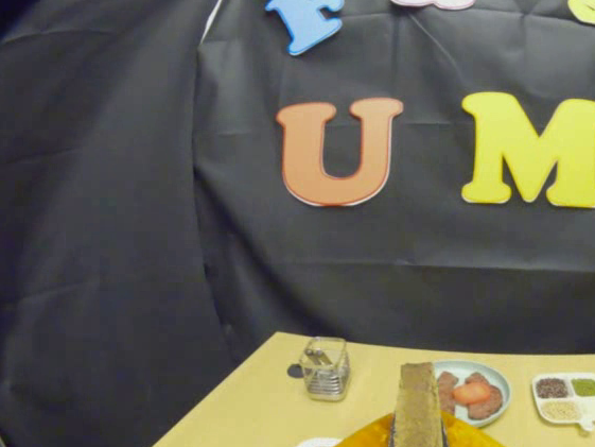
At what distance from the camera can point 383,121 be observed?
78.6 centimetres

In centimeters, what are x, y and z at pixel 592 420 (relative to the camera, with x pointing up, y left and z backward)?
(-37.6, -44.6, -30.5)

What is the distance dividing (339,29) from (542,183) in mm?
718

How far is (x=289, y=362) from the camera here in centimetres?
71.1

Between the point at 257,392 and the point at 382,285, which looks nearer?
the point at 257,392

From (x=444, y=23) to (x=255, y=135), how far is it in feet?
1.934

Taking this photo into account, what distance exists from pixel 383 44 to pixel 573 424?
105.7cm

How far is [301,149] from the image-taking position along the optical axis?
861 mm

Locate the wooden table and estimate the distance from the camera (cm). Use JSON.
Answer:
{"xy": [243, 428], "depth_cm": 49.2}

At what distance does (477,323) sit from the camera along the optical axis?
72.2 centimetres

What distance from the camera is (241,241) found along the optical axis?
3.084ft

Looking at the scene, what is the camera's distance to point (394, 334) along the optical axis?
2.678 ft

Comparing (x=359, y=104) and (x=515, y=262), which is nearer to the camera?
(x=515, y=262)

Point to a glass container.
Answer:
(324,367)

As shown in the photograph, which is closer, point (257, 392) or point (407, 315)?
point (257, 392)

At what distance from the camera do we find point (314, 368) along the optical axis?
552mm

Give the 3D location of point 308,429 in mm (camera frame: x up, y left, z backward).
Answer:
(-385, 16, -480)

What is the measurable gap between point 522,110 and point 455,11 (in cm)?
37.6

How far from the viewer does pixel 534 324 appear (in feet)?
2.160
